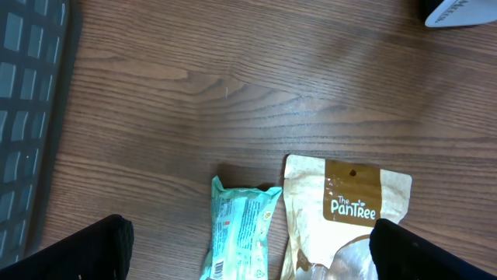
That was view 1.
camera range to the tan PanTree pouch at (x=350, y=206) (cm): 27.1
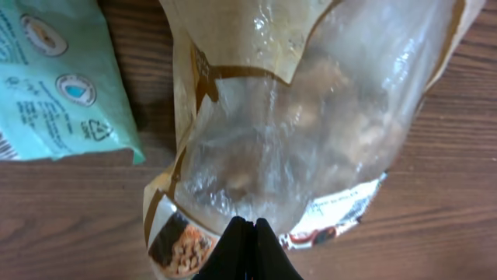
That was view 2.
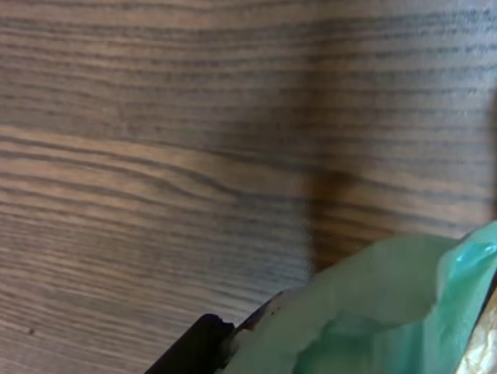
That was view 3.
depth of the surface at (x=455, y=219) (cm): 13.2
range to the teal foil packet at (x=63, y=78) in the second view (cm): 8.4
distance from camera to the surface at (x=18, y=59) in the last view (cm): 16.3
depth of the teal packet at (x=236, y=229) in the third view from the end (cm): 27.4
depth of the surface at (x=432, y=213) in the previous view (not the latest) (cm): 19.6
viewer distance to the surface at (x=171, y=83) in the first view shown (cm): 28.7
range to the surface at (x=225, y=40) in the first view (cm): 28.5
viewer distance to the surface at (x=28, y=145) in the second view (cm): 10.4
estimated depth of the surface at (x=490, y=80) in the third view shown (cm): 11.7
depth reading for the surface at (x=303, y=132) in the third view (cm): 13.9
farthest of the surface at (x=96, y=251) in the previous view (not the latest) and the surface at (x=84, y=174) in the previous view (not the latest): surface at (x=96, y=251) in the previous view (not the latest)
